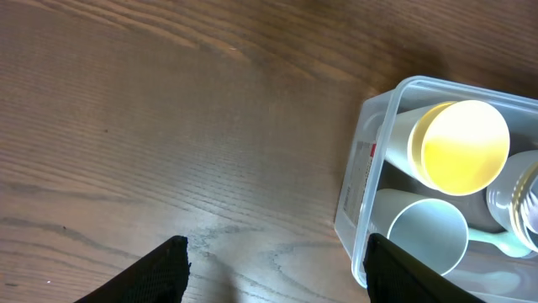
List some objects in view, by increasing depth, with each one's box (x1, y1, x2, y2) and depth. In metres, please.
1. yellow cup: [410, 100, 509, 196], 0.233 m
2. white cup: [386, 102, 454, 189], 0.249 m
3. white cup: [369, 189, 468, 275], 0.272 m
4. mint green spoon: [469, 228, 531, 258], 0.335 m
5. clear plastic bin: [335, 77, 538, 302], 0.354 m

